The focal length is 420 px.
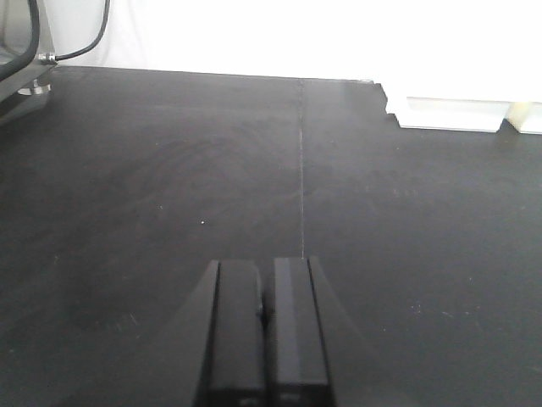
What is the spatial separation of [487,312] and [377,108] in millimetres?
387

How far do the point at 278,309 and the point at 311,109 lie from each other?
0.556 meters

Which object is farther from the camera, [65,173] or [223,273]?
[65,173]

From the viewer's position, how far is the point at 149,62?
77.1 centimetres

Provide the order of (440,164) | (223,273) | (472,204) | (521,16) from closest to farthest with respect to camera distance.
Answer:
(223,273) → (472,204) → (440,164) → (521,16)

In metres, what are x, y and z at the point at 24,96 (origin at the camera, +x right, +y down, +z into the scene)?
(-0.364, -0.136, 0.645)

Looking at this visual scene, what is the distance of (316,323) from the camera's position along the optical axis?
8.6 cm

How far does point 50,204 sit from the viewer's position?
40.6 centimetres

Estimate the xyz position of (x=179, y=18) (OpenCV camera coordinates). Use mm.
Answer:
(-144, -289, 729)

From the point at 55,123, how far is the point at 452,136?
0.529m

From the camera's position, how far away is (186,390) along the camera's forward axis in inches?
2.54

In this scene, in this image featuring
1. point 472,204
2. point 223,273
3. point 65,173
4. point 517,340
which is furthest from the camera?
point 65,173

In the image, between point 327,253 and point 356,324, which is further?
point 327,253

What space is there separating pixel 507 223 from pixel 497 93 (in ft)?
0.672

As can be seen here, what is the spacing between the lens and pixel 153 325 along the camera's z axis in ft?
0.953

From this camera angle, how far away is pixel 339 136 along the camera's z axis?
551 millimetres

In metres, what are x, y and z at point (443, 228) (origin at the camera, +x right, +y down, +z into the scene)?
(0.166, 0.040, 0.388)

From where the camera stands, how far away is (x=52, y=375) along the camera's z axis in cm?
25.6

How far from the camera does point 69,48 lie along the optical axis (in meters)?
0.761

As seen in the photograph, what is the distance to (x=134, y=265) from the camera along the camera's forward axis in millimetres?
338

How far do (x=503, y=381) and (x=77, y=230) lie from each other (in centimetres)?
34.2

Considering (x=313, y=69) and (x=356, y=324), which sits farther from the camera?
(x=313, y=69)

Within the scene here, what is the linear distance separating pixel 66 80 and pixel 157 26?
17.9 centimetres
